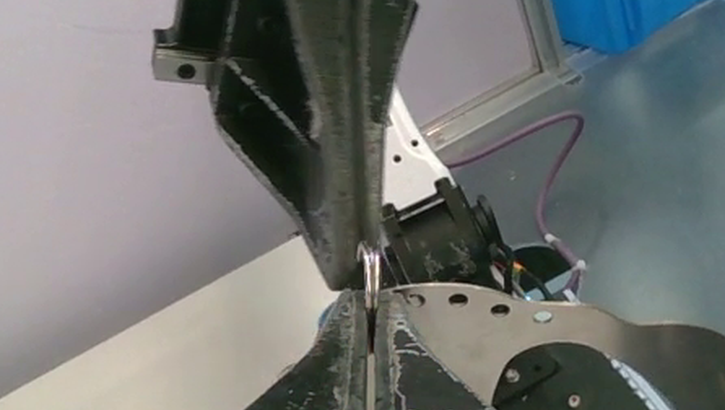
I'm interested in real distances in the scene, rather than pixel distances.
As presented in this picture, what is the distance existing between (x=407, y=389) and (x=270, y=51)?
145mm

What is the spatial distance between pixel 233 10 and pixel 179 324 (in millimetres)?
644

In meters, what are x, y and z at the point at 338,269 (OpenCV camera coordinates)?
(-0.006, 0.017, 0.184)

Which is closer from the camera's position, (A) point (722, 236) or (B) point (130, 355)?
(A) point (722, 236)

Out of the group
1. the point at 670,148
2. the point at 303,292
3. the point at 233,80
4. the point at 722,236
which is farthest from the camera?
the point at 303,292

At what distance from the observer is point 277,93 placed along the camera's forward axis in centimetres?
20.7

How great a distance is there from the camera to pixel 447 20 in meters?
0.808

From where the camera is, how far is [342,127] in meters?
0.182

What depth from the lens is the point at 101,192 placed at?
0.808 m

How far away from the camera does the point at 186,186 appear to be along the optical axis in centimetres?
83.3

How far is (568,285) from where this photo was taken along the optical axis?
60.7cm

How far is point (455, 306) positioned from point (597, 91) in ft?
2.309

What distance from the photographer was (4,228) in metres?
0.795

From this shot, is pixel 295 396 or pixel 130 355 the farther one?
pixel 130 355

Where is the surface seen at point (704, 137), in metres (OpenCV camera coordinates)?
(0.337, -0.066, 0.677)

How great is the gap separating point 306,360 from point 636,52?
0.819 m

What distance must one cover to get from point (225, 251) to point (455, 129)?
329 mm

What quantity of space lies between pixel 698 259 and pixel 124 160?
60.0 centimetres

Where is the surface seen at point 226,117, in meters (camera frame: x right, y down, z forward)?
(-0.043, -0.027, 0.224)

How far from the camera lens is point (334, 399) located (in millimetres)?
88

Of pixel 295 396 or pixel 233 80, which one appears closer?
pixel 295 396

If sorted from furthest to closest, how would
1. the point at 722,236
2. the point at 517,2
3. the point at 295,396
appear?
the point at 517,2 → the point at 722,236 → the point at 295,396

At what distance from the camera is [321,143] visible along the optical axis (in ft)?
0.599
